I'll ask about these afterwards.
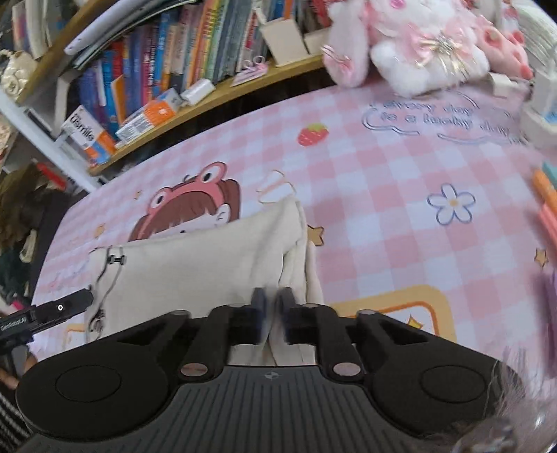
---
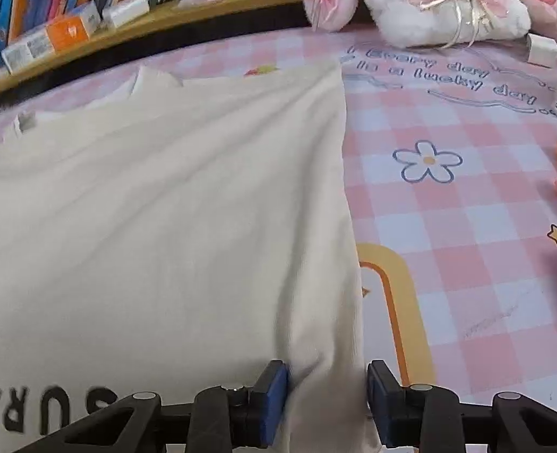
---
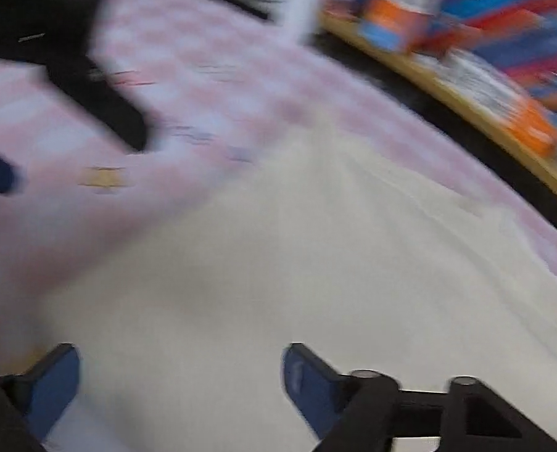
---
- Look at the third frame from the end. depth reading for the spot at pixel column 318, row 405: 1.8 inches
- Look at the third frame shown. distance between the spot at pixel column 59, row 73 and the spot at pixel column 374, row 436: 4.7 inches
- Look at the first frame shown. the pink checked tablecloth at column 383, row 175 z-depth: 8.6 inches
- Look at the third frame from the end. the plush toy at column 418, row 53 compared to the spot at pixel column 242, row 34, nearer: the plush toy at column 418, row 53
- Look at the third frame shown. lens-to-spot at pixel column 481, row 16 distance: 18.4 inches
